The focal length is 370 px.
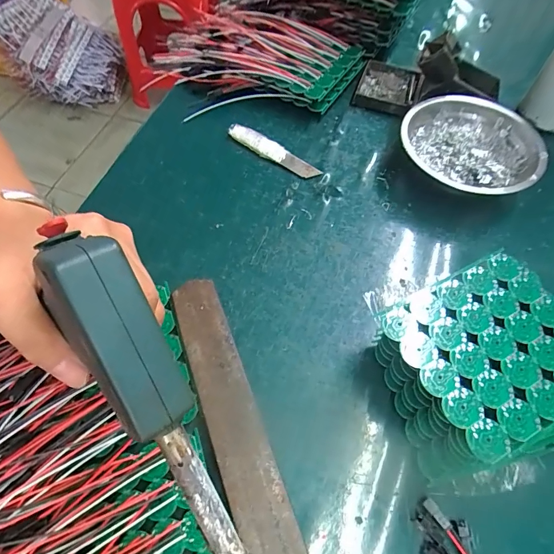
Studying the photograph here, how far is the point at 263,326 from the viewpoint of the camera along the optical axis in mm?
289

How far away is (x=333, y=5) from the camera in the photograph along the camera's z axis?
0.428 metres

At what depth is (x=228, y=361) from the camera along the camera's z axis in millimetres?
260

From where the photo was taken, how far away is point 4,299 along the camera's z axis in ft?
0.567

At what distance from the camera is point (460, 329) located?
0.222m

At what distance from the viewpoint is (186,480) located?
0.524 feet

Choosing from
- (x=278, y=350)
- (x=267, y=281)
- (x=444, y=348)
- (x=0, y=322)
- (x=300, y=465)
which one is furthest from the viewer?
(x=267, y=281)

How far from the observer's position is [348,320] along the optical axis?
29.3 cm

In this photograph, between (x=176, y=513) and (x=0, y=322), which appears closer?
(x=0, y=322)

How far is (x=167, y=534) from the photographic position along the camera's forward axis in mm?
214

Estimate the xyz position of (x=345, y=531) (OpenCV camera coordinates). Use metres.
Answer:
(0.042, 0.155, 0.225)

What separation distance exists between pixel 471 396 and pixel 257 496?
13.6 centimetres

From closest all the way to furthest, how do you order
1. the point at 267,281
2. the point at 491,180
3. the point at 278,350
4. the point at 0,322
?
the point at 0,322, the point at 278,350, the point at 267,281, the point at 491,180

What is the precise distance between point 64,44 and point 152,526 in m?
1.832

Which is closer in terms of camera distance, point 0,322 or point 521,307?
point 0,322

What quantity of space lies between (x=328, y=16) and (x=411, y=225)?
0.289 m

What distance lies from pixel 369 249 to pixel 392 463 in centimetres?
16.8

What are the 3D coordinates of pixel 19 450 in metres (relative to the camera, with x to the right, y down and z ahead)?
(-0.155, 0.104, 0.222)

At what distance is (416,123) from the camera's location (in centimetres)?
36.1

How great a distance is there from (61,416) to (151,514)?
0.276 feet

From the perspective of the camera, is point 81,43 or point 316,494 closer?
point 316,494

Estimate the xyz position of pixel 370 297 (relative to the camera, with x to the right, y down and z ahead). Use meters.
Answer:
(0.077, 0.017, 0.303)

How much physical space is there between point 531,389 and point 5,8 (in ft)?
6.747
